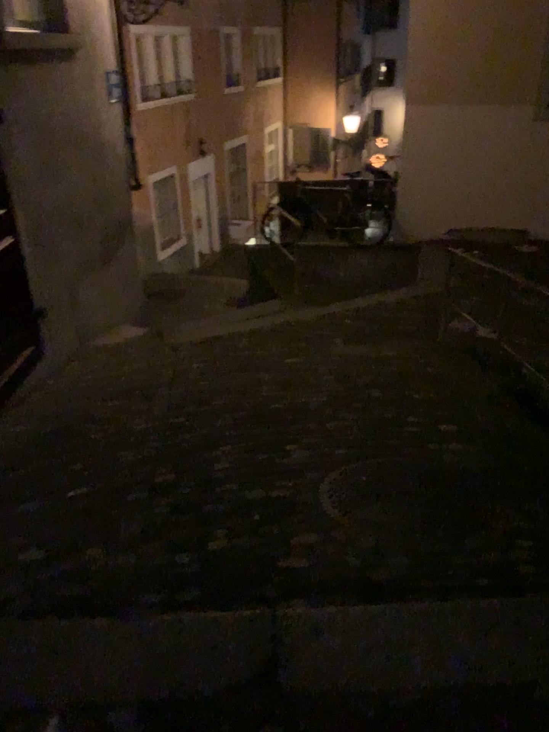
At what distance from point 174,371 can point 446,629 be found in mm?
3145

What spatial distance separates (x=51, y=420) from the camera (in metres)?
3.62

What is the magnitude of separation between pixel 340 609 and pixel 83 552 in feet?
3.32

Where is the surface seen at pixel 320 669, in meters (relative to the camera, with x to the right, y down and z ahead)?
(0.13, 0.83, 1.64)

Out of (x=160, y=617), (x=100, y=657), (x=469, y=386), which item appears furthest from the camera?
(x=469, y=386)

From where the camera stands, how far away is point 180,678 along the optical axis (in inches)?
63.9

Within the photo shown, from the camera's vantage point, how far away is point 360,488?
2701 millimetres

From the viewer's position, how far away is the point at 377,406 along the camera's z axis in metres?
3.66

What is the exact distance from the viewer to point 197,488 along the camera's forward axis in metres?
2.77

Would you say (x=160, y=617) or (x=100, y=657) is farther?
(x=160, y=617)

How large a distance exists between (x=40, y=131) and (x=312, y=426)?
296cm

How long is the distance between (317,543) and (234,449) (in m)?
1.00

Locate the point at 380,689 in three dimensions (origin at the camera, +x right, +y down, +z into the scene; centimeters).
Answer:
(27, 85, 157)

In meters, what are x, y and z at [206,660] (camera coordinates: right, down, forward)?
(-0.18, 0.83, 1.67)

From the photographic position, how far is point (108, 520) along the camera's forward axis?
2.52 metres

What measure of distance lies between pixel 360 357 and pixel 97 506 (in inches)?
101

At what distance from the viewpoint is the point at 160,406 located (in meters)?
3.86

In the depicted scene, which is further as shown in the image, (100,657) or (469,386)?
(469,386)

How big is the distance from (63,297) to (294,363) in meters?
1.88

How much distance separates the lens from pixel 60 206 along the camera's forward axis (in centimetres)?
480

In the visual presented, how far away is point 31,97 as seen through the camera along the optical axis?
4.26 m

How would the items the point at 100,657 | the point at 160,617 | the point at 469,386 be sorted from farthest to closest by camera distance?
the point at 469,386 > the point at 160,617 > the point at 100,657
